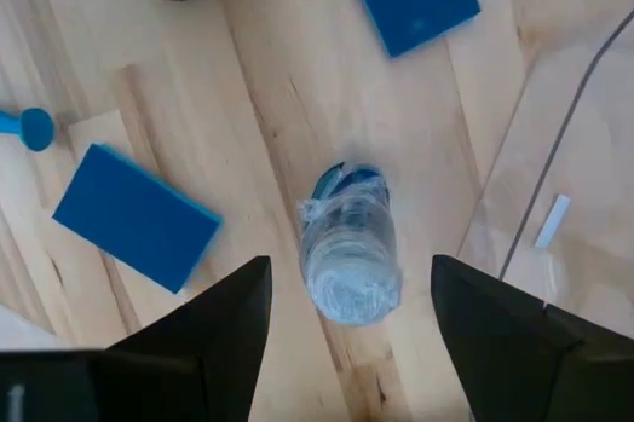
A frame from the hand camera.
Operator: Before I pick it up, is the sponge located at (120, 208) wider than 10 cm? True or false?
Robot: false
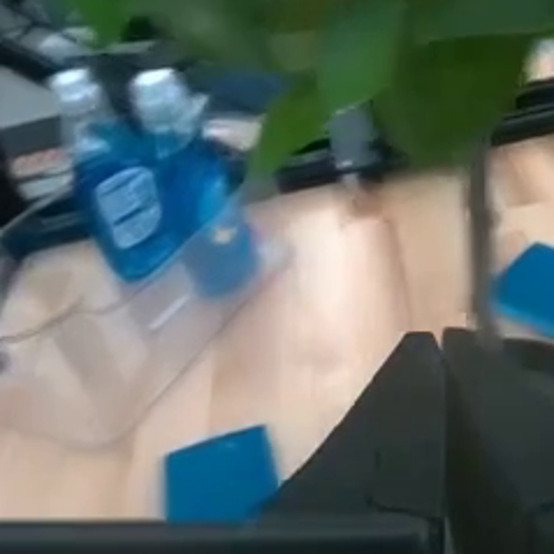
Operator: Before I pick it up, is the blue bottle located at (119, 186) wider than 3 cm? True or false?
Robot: true
